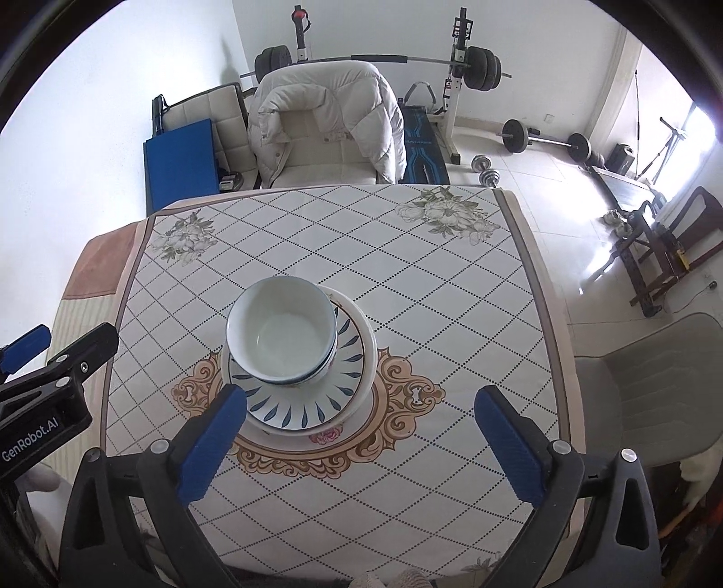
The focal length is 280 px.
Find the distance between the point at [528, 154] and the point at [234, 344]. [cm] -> 252.3 cm.
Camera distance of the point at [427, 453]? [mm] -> 321 mm.
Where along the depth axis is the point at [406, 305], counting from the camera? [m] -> 0.412 m.
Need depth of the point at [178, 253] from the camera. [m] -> 0.483 m.
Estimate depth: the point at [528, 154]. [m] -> 1.758 m.
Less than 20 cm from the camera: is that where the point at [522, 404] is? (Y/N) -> N.
